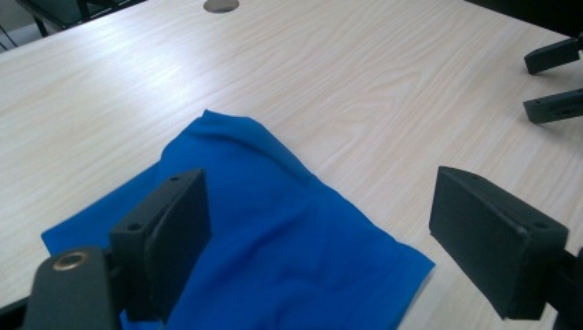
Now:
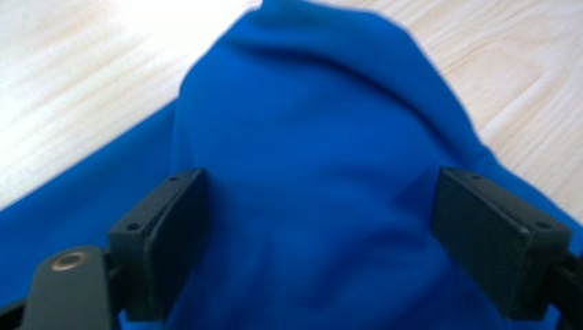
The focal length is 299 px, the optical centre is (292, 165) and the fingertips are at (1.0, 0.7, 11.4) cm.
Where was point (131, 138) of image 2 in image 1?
[129, 185]
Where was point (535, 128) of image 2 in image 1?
[347, 164]
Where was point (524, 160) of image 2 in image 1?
[339, 180]
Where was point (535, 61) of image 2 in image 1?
[351, 131]
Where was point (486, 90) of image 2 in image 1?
[324, 147]
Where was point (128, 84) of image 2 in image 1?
[128, 159]
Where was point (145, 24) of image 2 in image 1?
[140, 124]
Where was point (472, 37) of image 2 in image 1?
[320, 121]
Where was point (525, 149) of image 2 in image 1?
[340, 174]
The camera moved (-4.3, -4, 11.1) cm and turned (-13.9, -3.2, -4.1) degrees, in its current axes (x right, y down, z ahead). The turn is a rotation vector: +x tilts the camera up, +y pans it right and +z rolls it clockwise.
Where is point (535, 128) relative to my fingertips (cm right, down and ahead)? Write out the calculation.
Match in image 1: (347, 164)
Lens distortion: small
Without the rotation = (347, 164) rotated by (13.9, 3.2, 4.1) degrees = (369, 94)
Disparity in x = 369 - 535 = -166 px
Pixels from centre = 369 - 292 = 77 px
Depth = (focal length * move right - pixels from centre * move ahead) / disparity = (299 * (-4.3) - 77 * 11.1) / (-166) = (-1285.7 - 854.7) / (-166) = -2140.4 / (-166) = 12.9 cm
Right of the camera = (x - centre x) * depth / focal length = (535 - 292) * 12.9 / 299 = 10.5 cm
Down from the camera = (y - centre y) * depth / focal length = (128 - 165) * 12.9 / 299 = -1.6 cm
Offset = (right, down, depth) - fingertips = (10.5, -1.6, 12.9) - (1.0, 0.7, 11.4) = (9.5, -2.3, 1.5) cm
If I closed now, would that point be between the fingertips? no
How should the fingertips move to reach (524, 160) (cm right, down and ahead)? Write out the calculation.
Match in image 1: (339, 180)
Lens distortion: small
Without the rotation = (339, 180) rotated by (13.9, 3.2, 4.1) degrees = (359, 111)
Disparity in x = 359 - 524 = -165 px
Pixels from centre = 359 - 292 = 67 px
Depth = (focal length * move right - pixels from centre * move ahead) / disparity = (299 * (-4.3) - 67 * 11.1) / (-165) = (-1285.7 - 743.7) / (-165) = -2029.4 / (-165) = 12.3 cm
Right of the camera: about 9.7 cm
Down from the camera: about -0.2 cm
Offset = (right, down, depth) - fingertips = (9.7, -0.2, 12.3) - (1.0, 0.7, 11.4) = (8.7, -0.9, 0.9) cm
If I closed now, would that point be between the fingertips? no
